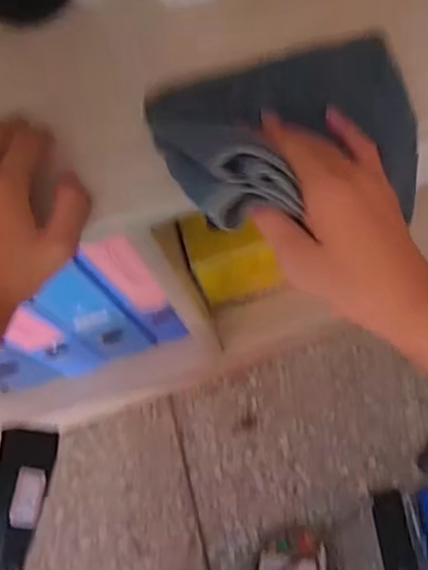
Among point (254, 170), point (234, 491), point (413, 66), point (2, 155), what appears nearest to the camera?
point (254, 170)

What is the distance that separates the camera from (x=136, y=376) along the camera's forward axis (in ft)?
2.67

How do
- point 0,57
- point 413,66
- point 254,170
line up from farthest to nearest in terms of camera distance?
point 413,66 → point 0,57 → point 254,170

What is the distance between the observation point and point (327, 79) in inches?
14.46

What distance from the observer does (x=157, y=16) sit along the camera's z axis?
0.47 m

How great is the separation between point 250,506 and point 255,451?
0.07 m

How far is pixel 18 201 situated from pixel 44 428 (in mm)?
137

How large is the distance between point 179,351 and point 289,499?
0.806 ft

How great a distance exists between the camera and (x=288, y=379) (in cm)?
79.2

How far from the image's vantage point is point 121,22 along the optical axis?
0.47 meters

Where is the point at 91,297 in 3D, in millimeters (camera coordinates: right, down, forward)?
(-115, 8, 558)

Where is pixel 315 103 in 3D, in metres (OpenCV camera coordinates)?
(0.072, -0.129, 0.363)

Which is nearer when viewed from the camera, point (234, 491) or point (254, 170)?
point (254, 170)

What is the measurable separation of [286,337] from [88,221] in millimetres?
485

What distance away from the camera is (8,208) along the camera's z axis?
1.151ft

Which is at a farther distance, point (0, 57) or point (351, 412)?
point (351, 412)

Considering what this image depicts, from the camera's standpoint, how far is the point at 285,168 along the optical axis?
0.939ft

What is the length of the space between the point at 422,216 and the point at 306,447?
368 mm

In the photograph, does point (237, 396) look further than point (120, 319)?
Yes

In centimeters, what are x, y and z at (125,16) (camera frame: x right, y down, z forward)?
(-7.9, -24.1, 47.0)

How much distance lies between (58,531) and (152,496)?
0.12 metres

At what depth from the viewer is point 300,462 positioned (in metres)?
0.75

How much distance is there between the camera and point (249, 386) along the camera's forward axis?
794 millimetres
